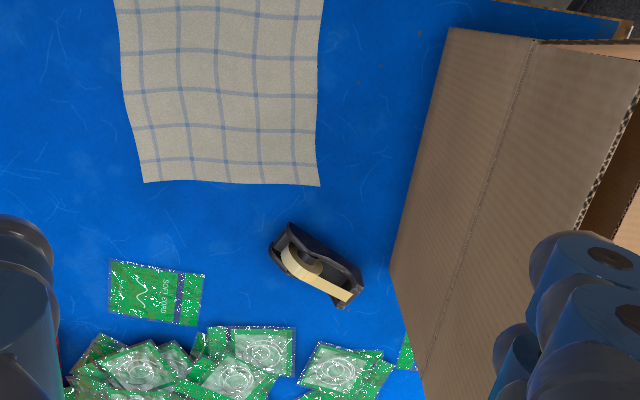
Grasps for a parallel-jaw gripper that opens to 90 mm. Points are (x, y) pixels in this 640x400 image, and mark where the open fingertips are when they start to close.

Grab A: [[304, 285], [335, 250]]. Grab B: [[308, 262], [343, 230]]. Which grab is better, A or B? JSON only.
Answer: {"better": "A", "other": "finger_hits_object"}

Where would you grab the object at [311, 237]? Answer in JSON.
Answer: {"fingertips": [[300, 283], [334, 247]]}

